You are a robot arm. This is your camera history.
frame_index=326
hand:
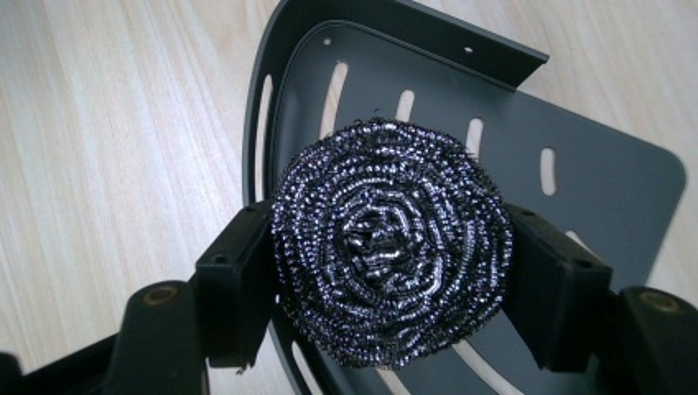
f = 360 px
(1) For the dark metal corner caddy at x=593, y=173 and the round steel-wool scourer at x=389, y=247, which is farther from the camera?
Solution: the dark metal corner caddy
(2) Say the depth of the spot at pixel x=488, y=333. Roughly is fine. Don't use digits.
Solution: seven inches
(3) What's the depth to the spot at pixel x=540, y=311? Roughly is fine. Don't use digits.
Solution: three inches
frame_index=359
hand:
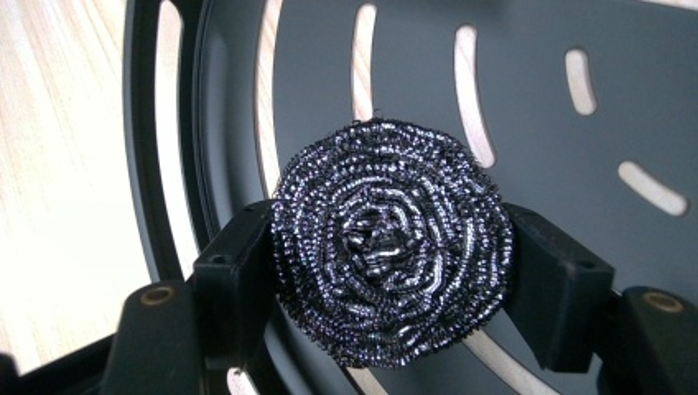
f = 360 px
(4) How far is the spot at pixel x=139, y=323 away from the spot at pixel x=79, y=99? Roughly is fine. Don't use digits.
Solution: six inches
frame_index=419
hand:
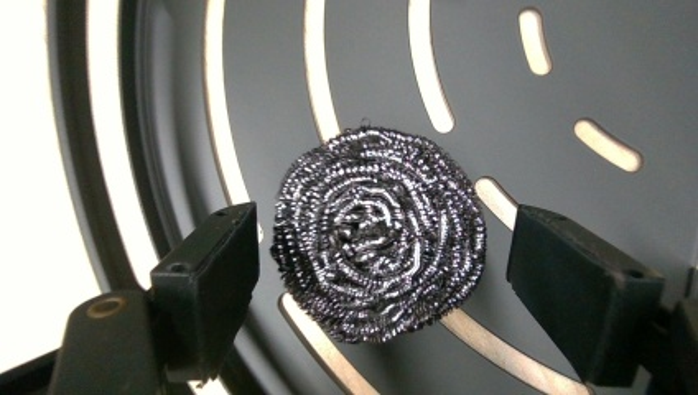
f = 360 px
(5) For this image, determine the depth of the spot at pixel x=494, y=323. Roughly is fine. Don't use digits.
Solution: five inches
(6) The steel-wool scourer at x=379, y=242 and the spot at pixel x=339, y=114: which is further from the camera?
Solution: the spot at pixel x=339, y=114
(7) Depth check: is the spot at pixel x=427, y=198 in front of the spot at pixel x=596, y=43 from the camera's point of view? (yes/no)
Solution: yes
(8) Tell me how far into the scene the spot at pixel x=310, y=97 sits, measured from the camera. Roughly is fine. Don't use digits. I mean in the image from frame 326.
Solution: eight inches
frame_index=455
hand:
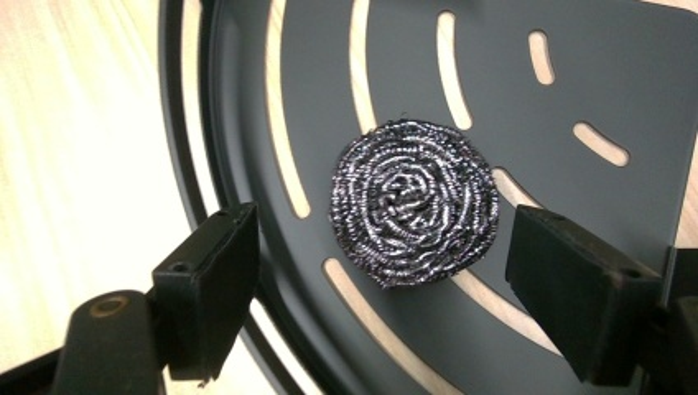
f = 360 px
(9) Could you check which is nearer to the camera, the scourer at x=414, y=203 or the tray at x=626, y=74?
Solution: the scourer
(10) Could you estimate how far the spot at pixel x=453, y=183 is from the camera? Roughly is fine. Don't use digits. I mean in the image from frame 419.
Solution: four inches
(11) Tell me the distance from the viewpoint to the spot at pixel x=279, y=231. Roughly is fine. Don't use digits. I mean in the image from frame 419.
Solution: three inches
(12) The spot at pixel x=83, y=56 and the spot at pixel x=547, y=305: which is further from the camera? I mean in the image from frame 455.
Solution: the spot at pixel x=83, y=56
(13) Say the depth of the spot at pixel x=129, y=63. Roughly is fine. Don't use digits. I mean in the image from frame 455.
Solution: seven inches
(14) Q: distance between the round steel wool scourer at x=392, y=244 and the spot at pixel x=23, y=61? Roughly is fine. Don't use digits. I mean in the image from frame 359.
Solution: eight inches
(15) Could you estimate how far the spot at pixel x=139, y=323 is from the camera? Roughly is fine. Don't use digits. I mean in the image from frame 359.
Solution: two inches
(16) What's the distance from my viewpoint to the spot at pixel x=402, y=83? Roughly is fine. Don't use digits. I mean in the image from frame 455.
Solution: six inches
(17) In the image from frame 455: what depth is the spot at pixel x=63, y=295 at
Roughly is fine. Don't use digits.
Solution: seven inches
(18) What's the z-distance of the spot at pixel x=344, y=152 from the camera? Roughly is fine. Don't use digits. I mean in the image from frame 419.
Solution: four inches
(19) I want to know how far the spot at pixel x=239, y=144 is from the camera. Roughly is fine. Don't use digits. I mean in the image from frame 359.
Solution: six inches
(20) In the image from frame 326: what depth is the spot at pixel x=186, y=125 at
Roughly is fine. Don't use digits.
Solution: eight inches
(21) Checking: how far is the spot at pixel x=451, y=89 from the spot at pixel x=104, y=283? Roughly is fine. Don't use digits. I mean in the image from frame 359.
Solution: six inches
